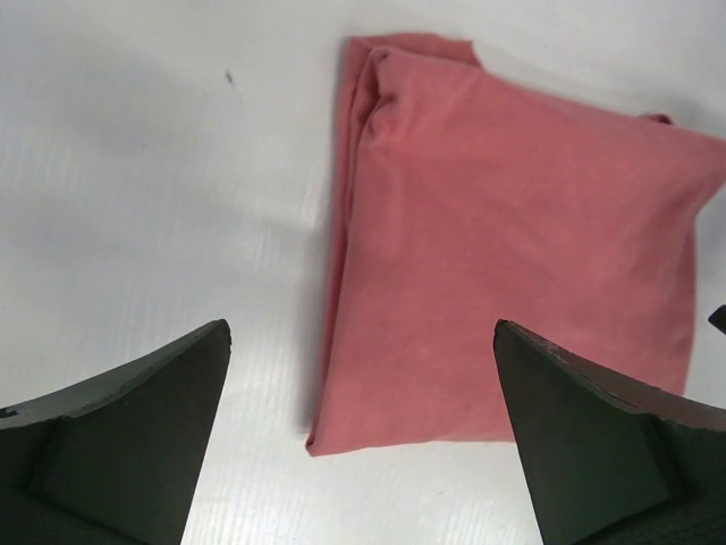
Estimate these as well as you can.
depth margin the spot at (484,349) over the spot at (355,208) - 4.4 cm
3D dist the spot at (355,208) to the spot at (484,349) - 12.2 cm
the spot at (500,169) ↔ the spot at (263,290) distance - 15.2 cm
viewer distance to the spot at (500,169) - 25.8 cm
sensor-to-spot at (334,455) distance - 26.0 cm
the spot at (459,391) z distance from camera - 27.8 cm
